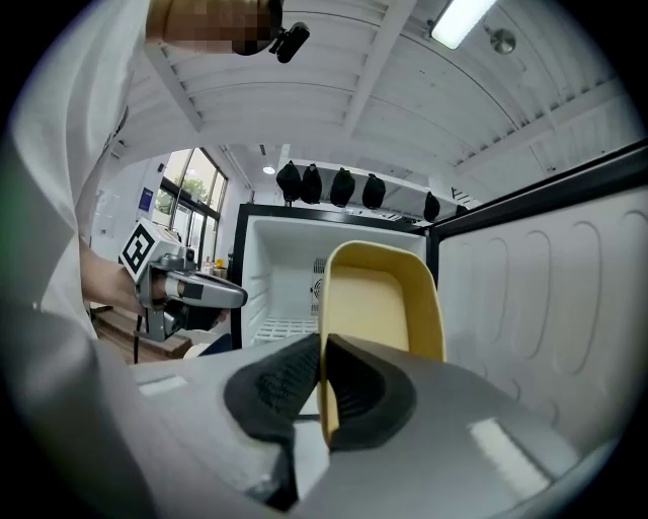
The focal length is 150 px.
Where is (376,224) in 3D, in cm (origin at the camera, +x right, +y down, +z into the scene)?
(10.7, -6.7, 30.3)

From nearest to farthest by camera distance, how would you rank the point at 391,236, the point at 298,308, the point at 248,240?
1. the point at 248,240
2. the point at 391,236
3. the point at 298,308

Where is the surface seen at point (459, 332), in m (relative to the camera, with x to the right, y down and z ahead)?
(0.241, 0.135, 0.204)

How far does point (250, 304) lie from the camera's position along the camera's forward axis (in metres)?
0.276

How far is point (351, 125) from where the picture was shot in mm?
1401

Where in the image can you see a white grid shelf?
[282,328]

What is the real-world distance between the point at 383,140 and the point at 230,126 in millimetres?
2108

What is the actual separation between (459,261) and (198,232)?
5.928 meters

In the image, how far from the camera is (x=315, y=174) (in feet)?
3.134

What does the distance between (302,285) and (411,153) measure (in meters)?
2.598

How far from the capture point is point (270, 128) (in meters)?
1.556

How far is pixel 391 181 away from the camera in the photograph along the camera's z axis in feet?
3.607

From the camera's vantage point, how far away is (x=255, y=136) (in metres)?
1.568

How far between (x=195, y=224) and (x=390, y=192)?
5.427 metres

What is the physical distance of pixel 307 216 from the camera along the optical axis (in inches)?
10.96

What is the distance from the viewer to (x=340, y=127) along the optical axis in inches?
65.39

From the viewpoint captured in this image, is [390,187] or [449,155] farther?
[449,155]
